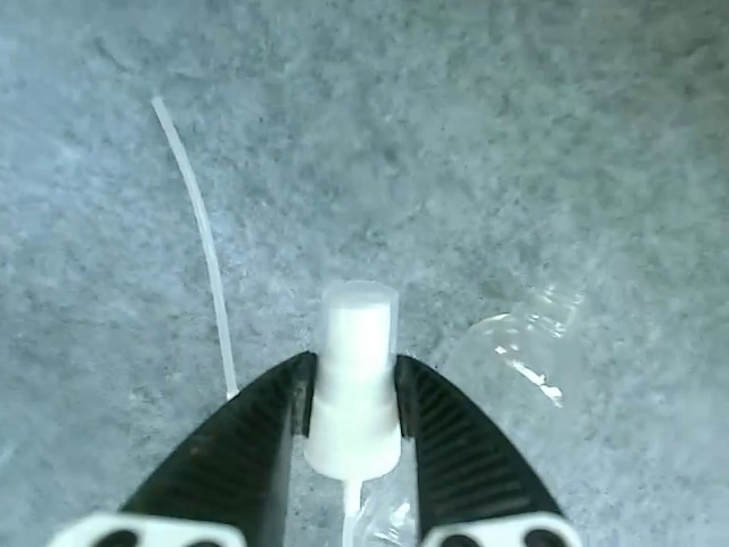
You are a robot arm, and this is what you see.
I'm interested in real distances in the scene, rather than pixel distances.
dist the spot at (377, 215) to the spot at (493, 180)	4.0 centimetres.
camera-to-spot at (377, 215) distance	16.6 centimetres.
the spot at (228, 241) depth from viewpoint	16.2 centimetres.
the spot at (570, 50) camera depth	16.4 centimetres.
the spot at (570, 50) to the spot at (228, 241) straight line	12.4 centimetres.
camera range to the spot at (419, 65)	15.9 centimetres.
the spot at (419, 65) to the spot at (124, 248) straight line	10.7 centimetres.
